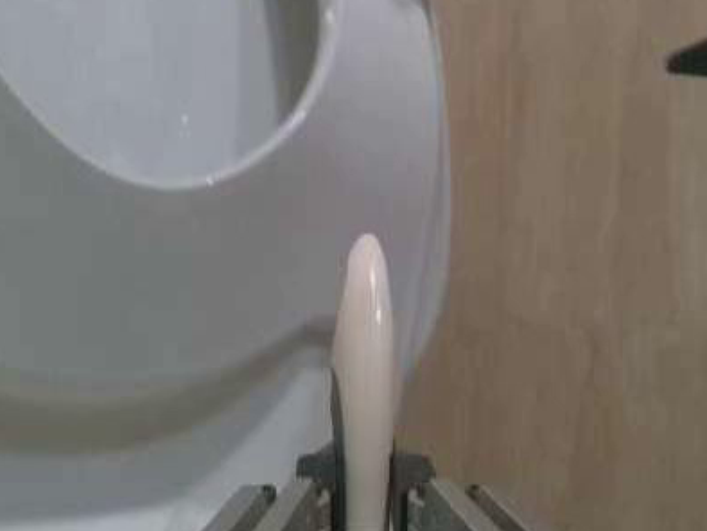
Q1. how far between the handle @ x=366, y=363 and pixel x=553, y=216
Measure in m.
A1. about 0.475 m

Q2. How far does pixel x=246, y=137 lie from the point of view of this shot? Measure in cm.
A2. about 34.7 cm

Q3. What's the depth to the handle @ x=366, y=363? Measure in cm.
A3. about 17.8 cm

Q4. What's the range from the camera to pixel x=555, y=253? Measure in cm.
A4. about 59.8 cm

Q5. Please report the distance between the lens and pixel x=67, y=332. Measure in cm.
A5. about 21.9 cm

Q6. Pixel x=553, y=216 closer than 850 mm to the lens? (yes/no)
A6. yes

